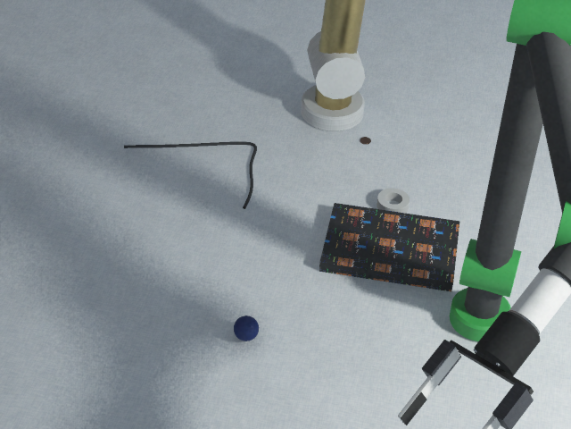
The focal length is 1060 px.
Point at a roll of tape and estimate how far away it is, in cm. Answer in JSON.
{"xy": [394, 197], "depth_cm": 191.1}
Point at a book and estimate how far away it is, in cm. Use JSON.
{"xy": [391, 247], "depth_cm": 179.3}
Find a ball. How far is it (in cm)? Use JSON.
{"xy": [245, 328], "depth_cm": 163.2}
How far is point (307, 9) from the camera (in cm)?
240.2
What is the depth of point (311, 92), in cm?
210.1
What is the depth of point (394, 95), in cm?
216.1
